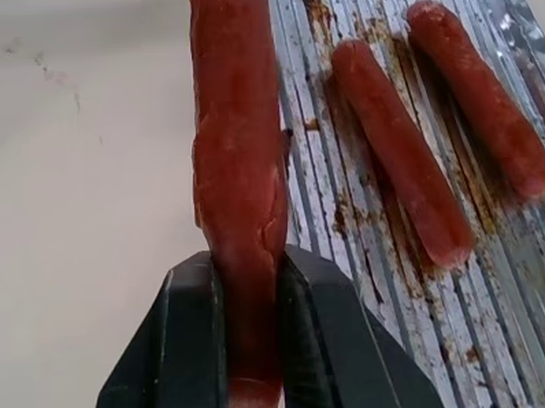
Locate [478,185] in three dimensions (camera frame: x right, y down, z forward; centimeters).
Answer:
(8.1, -0.7, 22.1)

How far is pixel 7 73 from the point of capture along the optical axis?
0.650 ft

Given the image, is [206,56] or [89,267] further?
[89,267]

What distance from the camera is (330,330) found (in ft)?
0.22

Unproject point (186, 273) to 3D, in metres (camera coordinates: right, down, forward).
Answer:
(-0.013, 0.011, 0.081)

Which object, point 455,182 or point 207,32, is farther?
point 455,182

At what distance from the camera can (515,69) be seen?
0.25 metres

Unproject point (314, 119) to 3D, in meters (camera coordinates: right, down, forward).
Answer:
(0.016, -0.033, 0.219)

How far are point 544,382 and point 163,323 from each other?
0.17m

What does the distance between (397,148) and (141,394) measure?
0.16 m

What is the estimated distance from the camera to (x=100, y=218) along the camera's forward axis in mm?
184

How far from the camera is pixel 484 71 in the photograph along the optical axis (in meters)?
0.22

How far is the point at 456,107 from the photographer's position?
9.21 inches

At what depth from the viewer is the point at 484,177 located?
0.731 ft

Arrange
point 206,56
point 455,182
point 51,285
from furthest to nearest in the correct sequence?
point 455,182 → point 51,285 → point 206,56

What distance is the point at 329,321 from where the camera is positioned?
2.74 inches

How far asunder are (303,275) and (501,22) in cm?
23.3

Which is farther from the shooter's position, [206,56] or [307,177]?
[307,177]

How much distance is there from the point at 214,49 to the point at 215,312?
0.165 ft

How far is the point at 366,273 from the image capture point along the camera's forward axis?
19.5cm

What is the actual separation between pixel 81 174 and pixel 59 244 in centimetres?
2.8

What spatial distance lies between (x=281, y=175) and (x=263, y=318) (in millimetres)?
25

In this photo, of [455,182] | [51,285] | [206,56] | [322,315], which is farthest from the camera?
[455,182]
